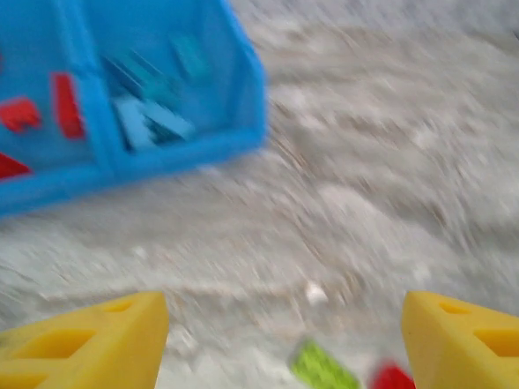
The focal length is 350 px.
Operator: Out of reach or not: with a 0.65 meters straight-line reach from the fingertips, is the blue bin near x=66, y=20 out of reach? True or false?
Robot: False
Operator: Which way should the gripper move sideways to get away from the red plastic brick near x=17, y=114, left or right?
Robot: Right
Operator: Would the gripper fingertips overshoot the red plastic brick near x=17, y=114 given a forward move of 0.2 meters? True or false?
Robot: False
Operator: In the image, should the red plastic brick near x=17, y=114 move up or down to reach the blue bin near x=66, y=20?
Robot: Up
